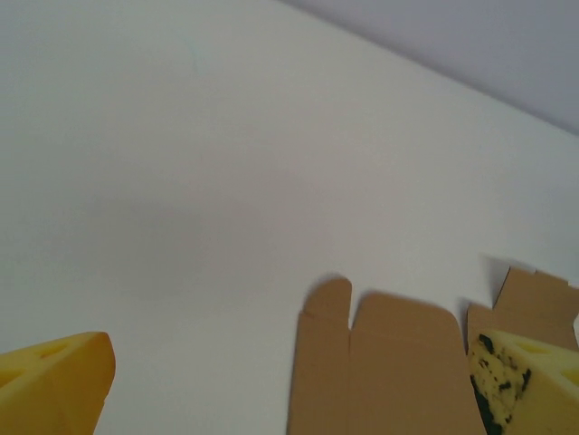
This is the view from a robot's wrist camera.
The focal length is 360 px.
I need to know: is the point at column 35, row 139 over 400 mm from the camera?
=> no
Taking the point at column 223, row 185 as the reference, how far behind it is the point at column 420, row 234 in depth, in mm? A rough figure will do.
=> By about 51 mm.
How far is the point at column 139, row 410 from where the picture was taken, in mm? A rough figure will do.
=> I'd estimate 186 mm.
